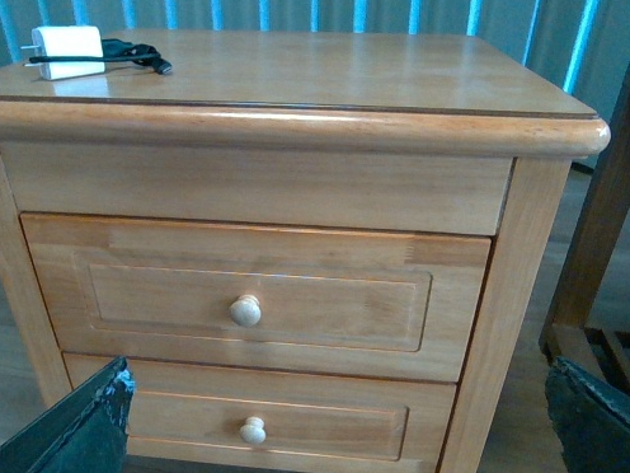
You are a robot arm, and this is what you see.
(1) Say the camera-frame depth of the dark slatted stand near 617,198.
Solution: 752 mm
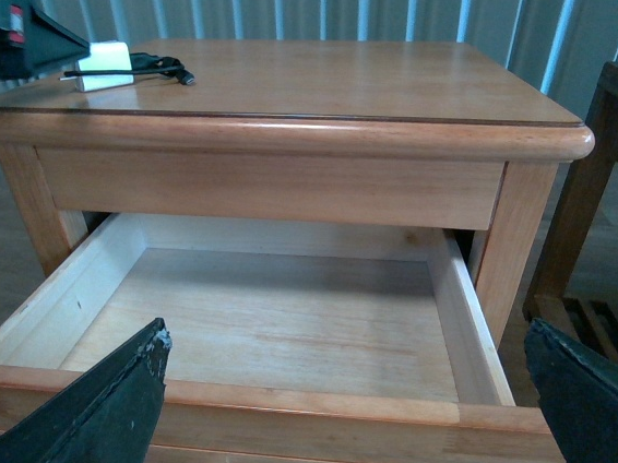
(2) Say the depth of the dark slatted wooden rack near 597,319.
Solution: 778 mm
